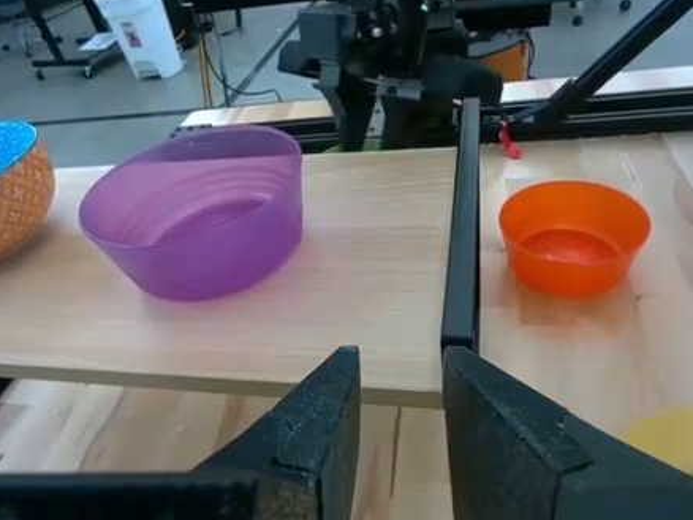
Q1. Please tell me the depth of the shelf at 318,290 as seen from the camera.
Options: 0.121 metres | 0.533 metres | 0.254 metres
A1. 0.254 metres

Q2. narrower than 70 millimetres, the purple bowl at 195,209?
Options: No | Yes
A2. No

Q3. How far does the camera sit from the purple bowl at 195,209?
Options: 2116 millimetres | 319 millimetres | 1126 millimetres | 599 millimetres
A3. 319 millimetres

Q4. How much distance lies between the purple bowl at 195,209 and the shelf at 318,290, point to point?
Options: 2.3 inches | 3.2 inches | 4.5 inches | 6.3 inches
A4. 4.5 inches

